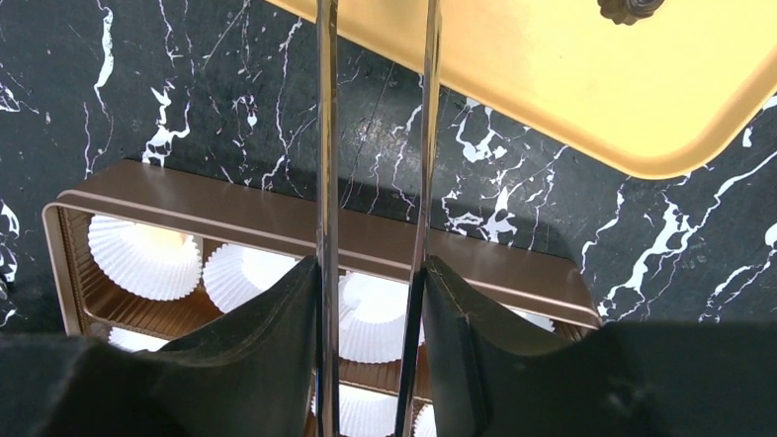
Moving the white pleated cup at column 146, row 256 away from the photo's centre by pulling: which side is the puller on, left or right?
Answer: left
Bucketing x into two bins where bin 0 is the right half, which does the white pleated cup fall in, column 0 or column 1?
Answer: column 1
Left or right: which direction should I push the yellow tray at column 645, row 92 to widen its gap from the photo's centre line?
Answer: right
